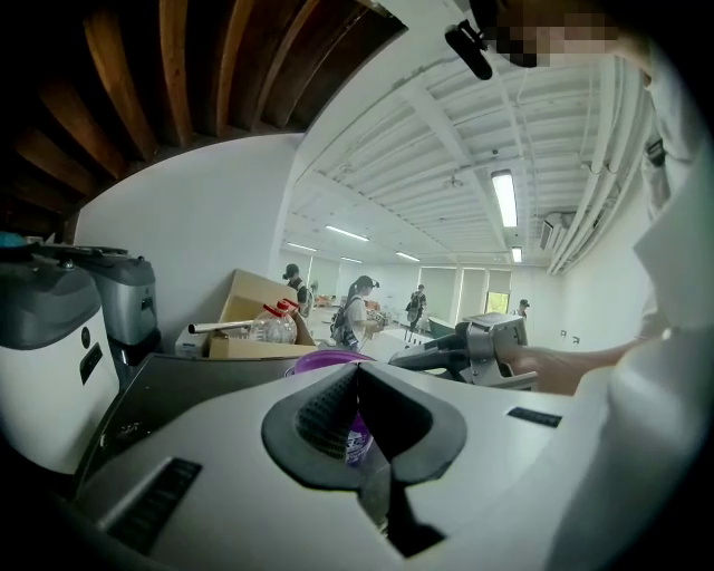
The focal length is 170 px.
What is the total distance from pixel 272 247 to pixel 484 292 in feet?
16.247

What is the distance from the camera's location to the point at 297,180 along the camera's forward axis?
1953 mm

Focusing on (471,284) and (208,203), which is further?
(471,284)

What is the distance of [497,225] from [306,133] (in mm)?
2957

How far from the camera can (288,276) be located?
2.401 m

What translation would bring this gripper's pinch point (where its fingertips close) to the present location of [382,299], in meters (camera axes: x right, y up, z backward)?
(0.718, -0.413, -4.663)

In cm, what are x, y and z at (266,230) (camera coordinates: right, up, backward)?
(-77.5, 45.4, -130.6)

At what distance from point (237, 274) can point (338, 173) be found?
187.9 centimetres

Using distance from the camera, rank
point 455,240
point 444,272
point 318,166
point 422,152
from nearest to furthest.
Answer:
point 422,152
point 318,166
point 455,240
point 444,272

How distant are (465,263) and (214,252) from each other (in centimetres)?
515.8

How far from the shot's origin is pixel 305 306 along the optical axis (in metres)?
2.496

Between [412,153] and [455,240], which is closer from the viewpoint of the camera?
[412,153]

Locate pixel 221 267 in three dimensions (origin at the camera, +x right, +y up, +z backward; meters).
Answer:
(-1.055, 0.126, -1.107)

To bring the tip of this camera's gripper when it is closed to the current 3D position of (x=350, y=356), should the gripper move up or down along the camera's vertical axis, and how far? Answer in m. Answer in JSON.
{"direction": "down", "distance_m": 0.098}

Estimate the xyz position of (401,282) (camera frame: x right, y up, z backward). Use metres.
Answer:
(1.235, 0.015, -4.605)

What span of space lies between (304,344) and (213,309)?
821mm

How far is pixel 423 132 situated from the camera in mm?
1222

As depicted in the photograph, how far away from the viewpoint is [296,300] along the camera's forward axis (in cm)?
146.3

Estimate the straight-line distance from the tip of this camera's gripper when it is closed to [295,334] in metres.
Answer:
0.857

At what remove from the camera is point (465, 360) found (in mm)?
166

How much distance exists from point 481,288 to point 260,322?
5.051 m

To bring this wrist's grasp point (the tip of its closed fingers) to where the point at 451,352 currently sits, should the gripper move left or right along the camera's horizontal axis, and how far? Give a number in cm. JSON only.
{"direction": "right", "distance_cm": 10.7}

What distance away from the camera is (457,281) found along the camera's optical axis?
413.2 centimetres

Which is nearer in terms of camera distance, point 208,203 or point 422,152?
point 208,203

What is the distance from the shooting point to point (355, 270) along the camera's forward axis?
5125mm

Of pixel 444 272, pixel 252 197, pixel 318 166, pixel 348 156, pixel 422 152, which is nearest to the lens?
pixel 252 197

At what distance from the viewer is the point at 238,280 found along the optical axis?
44.45 inches
